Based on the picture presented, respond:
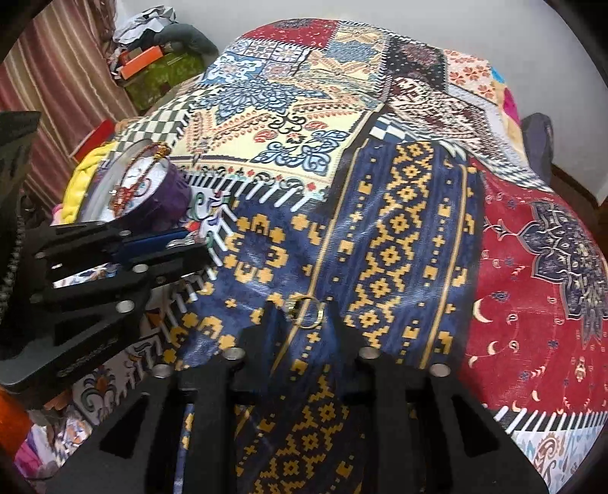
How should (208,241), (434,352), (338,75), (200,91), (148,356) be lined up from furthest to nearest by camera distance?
(338,75), (200,91), (208,241), (148,356), (434,352)

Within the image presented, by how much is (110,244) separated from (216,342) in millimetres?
89

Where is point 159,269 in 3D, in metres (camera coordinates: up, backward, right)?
(-0.010, -0.109, -0.072)

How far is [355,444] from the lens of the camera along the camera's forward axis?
7.4 cm

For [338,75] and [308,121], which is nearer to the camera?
[308,121]

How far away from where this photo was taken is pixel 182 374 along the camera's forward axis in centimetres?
6.8

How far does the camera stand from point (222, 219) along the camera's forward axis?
148 mm

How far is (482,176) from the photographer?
110 mm

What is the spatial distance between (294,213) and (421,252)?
73mm

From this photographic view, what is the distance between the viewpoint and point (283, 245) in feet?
0.43

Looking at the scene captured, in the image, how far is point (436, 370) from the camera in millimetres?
64

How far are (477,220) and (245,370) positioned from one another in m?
0.14

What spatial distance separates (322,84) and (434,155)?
22.0 centimetres

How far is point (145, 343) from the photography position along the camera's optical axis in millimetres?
115

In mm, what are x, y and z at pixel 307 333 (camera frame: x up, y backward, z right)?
(-42, -116, 6)

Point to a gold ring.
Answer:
(309, 325)

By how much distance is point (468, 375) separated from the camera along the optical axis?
6.9 centimetres

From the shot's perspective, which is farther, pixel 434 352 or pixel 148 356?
pixel 148 356
